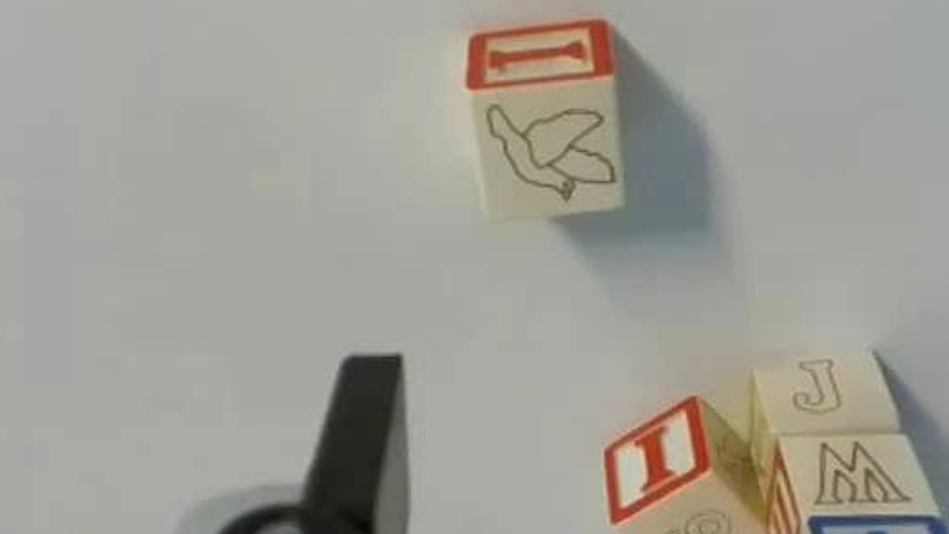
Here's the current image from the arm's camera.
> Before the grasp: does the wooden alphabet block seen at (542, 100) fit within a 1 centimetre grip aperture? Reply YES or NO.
NO
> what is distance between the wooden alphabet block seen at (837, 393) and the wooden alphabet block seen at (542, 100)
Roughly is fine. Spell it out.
eleven centimetres
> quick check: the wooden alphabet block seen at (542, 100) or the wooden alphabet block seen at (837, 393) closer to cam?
the wooden alphabet block seen at (542, 100)
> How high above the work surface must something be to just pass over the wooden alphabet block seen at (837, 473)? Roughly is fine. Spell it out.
five centimetres
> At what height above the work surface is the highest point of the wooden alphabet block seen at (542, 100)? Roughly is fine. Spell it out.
three centimetres
